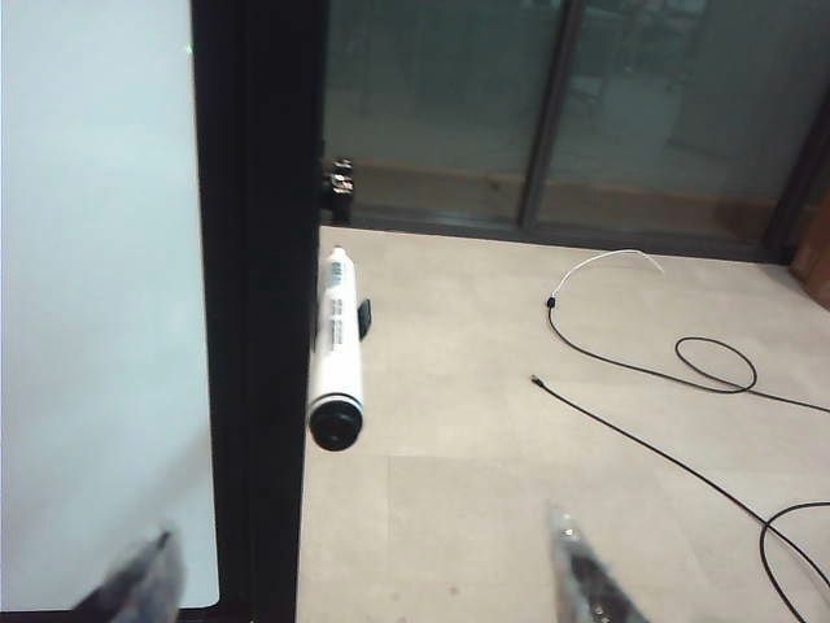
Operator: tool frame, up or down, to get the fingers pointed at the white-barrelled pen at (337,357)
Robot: down
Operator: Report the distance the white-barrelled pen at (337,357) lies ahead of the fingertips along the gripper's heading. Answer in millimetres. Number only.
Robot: 88
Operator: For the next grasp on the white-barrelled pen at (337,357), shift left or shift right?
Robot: left
